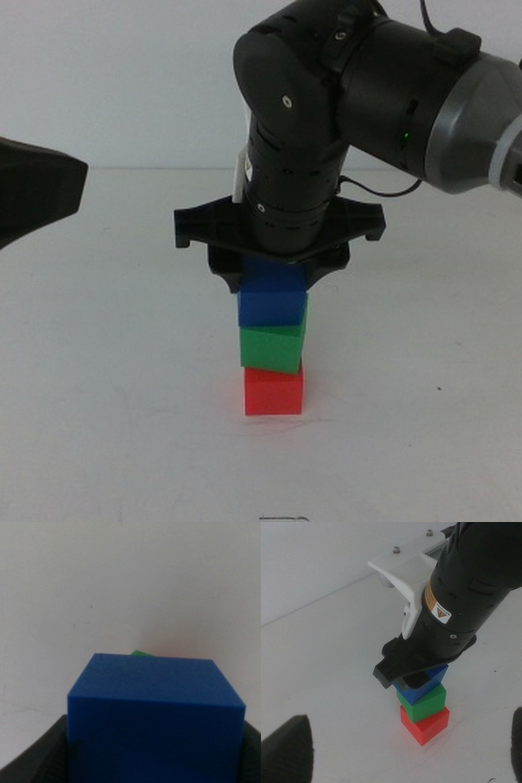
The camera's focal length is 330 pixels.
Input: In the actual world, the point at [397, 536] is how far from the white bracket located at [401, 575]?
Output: 43.3 cm
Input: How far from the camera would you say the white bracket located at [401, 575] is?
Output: 28.2 cm
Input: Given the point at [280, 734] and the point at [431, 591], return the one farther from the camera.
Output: The point at [431, 591]
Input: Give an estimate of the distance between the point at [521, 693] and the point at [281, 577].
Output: 45.5 cm
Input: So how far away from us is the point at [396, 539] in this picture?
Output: 68.1 cm
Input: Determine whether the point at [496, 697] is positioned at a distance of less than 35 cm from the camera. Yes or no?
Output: No
